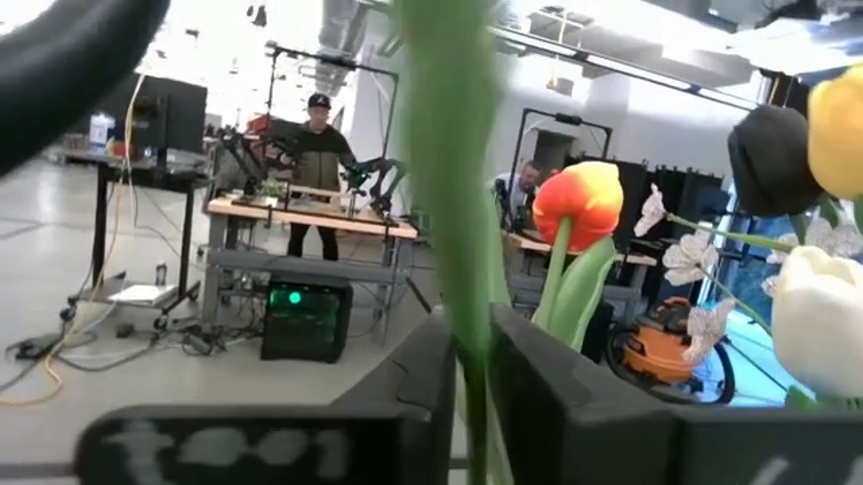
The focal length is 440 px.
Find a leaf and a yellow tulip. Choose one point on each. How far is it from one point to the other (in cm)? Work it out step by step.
Leaf: at (580, 294), depth ≈ 14.2 cm
Yellow tulip: at (838, 94), depth ≈ 14.0 cm
Gap in the image plane ≈ 10.5 cm
Depth gap = 14.2 − 14.0 = 0.2 cm
Distance = √(gap in the image plane² + depth gap²) = √(10.5² + 0.2²) = 10.5 cm
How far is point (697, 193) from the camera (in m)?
3.907
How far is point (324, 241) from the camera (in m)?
2.990
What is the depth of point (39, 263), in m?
3.203
